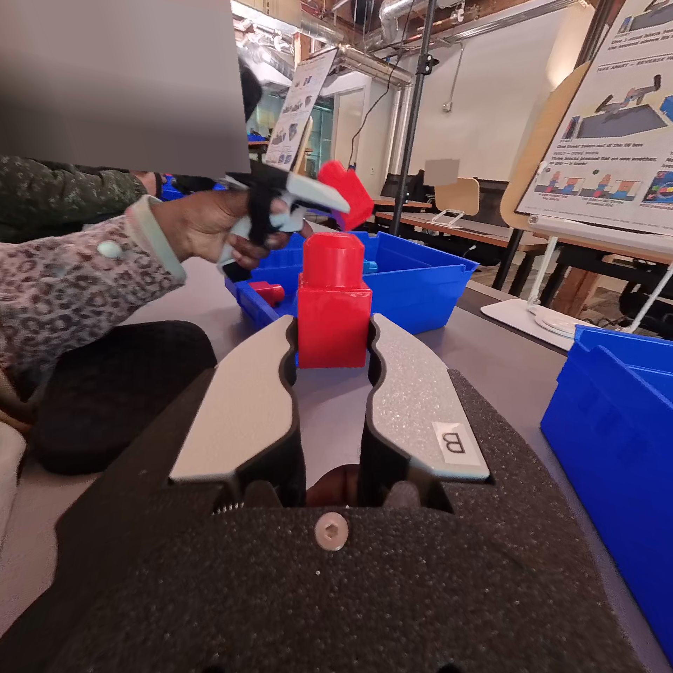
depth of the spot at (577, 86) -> 41.7 cm.
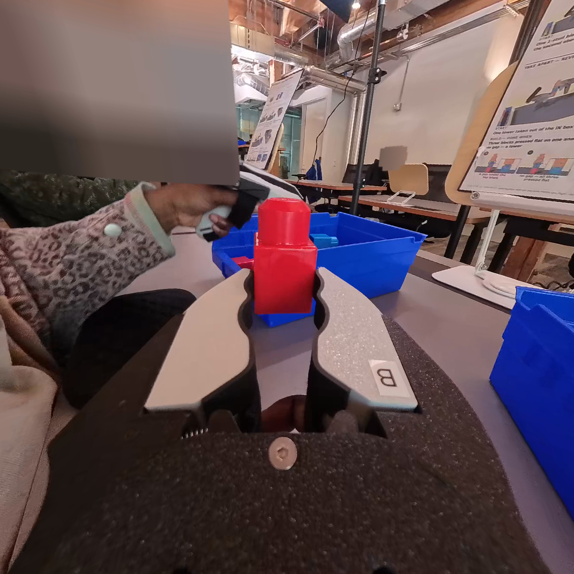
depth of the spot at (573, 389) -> 15.5 cm.
